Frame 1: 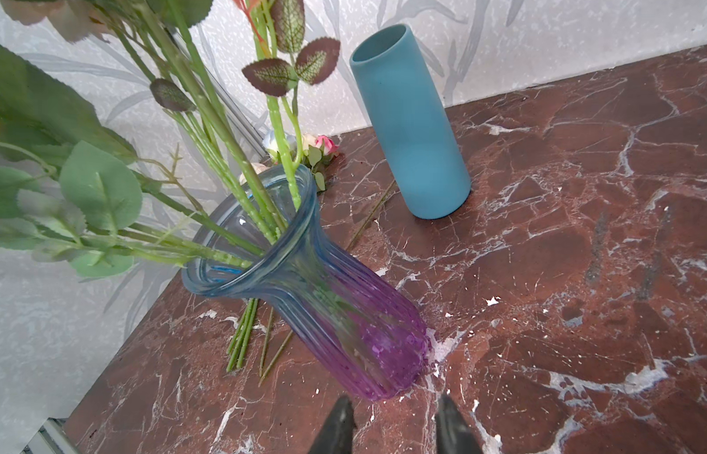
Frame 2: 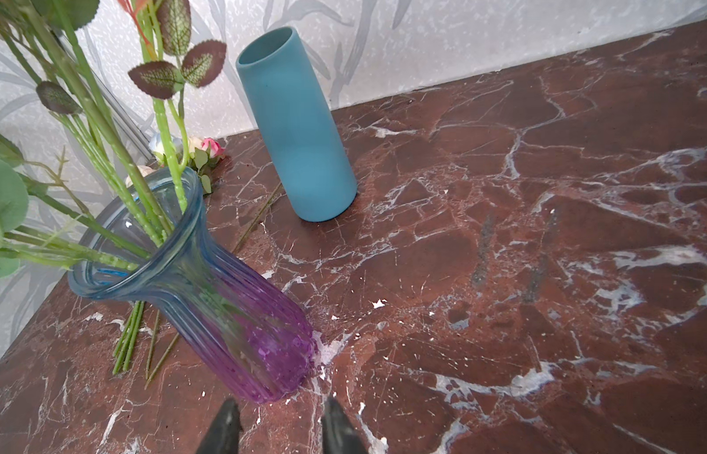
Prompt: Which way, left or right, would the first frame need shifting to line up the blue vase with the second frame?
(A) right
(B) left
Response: B

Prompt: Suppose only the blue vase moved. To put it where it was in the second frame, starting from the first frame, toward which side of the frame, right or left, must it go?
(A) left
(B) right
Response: A

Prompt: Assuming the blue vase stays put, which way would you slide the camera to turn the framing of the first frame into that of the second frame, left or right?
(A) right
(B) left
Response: A

